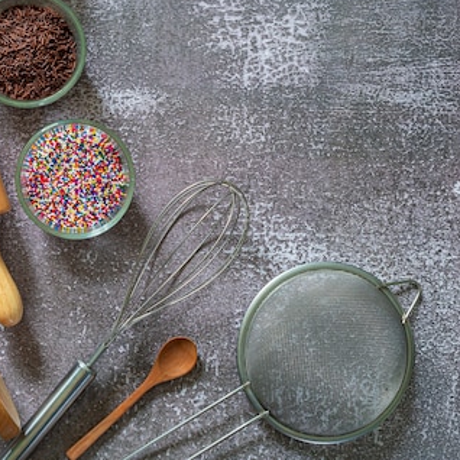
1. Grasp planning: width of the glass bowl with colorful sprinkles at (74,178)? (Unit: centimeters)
9 cm
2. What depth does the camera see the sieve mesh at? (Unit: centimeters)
99 cm
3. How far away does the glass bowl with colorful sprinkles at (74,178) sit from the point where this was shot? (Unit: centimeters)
98 cm
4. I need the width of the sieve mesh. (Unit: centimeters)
14 cm
